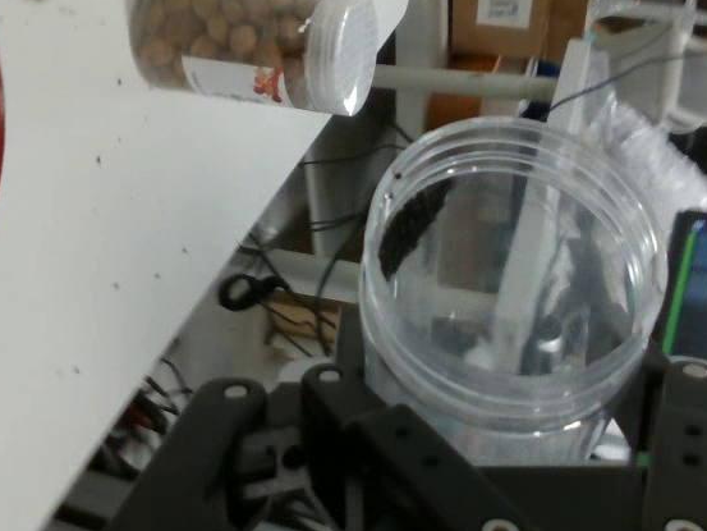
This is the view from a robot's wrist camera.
How far does the spot at pixel (402, 515) lie from the point of view of this shot, in centimeters? Round it. Reply in plain English.
=> The spot at pixel (402, 515) sits 11 centimeters from the camera.
For the spot at pixel (564, 24) and the spot at pixel (394, 527), whose distance to the camera is larger? Reply in plain English.
=> Of the spot at pixel (564, 24) and the spot at pixel (394, 527), the more distant from the viewpoint is the spot at pixel (564, 24).
What's the z-distance of the spot at pixel (165, 234) from the camera, in centimeters? Round it. Reply in plain English.
=> The spot at pixel (165, 234) is at a depth of 49 centimeters.
What's the camera's distance to the spot at pixel (706, 307), in centimeters? Round it. Reply in plain English.
=> The estimated depth of the spot at pixel (706, 307) from the camera is 109 centimeters.
Find the depth of the spot at pixel (687, 198). Answer in centimeters. Round it. Reply in plain English.
=> The spot at pixel (687, 198) appears at a camera distance of 189 centimeters.
Let me check the distance from the spot at pixel (165, 234) to the spot at pixel (394, 527). Answer in centimeters. Round it. Reply in plain English.
=> Between the spot at pixel (165, 234) and the spot at pixel (394, 527), the distance is 40 centimeters.
the camera and the spot at pixel (564, 124) less than 70 centimeters apart? (yes/no)
=> No.
Taking depth into account, what's the distance between the spot at pixel (687, 198) and the spot at pixel (564, 124), in centimeters? Round it. Reply in plain English.
=> Between the spot at pixel (687, 198) and the spot at pixel (564, 124), the distance is 98 centimeters.
